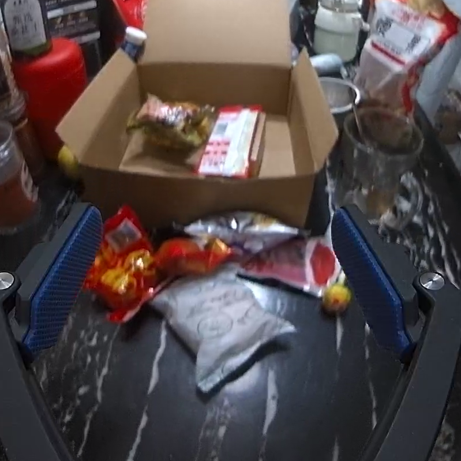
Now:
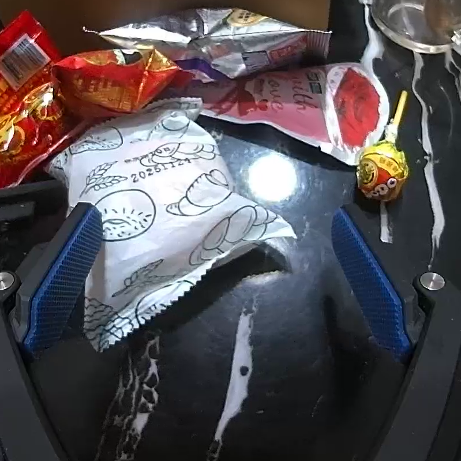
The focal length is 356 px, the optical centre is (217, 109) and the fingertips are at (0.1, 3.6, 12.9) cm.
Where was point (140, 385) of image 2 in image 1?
[220, 411]
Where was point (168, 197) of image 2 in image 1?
[237, 316]
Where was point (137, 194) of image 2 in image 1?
[223, 315]
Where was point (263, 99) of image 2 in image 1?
[271, 262]
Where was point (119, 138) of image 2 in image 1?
[198, 286]
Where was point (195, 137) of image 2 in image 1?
[240, 286]
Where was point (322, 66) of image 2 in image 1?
[303, 240]
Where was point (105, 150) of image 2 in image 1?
[195, 293]
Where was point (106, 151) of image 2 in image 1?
[196, 294]
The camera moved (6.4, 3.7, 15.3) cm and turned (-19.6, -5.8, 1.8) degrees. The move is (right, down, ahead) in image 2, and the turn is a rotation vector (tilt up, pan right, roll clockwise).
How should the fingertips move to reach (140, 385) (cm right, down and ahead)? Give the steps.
Same point in image 1: (220, 411)
Lens distortion: too large to triangulate
Depth by eye ≈ 11.3 cm
Right of the camera ≈ -3.2 cm
Down from the camera ≈ 11.5 cm
Offset = (right, down, depth) - fingertips = (-3.2, 11.5, 11.3) - (0.1, 3.6, 12.9) = (-3.3, 7.9, -1.6) cm
Between the fingers? no
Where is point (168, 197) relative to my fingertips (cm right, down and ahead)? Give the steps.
Same point in image 1: (237, 316)
Lens distortion: large, but it has little effect on this depth
Without the rotation = (237, 316) rotated by (19.6, 5.8, -1.8) degrees = (273, 176)
Disparity in x = 273 - 168 = 105 px
Pixels from centre = 273 - 217 = 56 px
Depth = (focal length · move right - pixels from centre · move ahead) / disparity = (356 · 6.4 - 56 · 15.3) / 105 = (2278.4 - 856.8) / 105 = 1421.6 / 105 = 13.5 cm
Right of the camera = (x - centre x) · depth / focal length = (168 - 217) · 13.5 / 356 = -1.9 cm
Down from the camera = (y - centre y) · depth / focal length = (197 - 109) · 13.5 / 356 = 3.3 cm
Offset = (right, down, depth) - fingertips = (-1.9, 3.3, 13.5) - (0.1, 3.6, 12.9) = (-2.0, -0.3, 0.6) cm
Between the fingers? maybe
